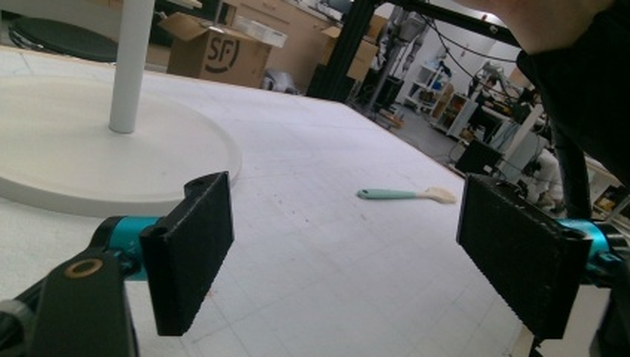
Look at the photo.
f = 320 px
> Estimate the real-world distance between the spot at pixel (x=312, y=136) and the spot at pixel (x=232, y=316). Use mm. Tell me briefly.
Around 346 mm, point to point.
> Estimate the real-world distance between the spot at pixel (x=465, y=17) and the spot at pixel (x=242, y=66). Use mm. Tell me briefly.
Around 1249 mm, point to point.
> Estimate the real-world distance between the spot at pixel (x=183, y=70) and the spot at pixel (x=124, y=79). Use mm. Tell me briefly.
Around 1721 mm, point to point.
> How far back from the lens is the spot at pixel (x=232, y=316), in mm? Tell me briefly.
Somewhere near 178 mm.
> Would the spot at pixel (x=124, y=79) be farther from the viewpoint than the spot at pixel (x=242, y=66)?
nope
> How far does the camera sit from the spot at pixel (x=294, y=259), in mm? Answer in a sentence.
The depth is 239 mm.
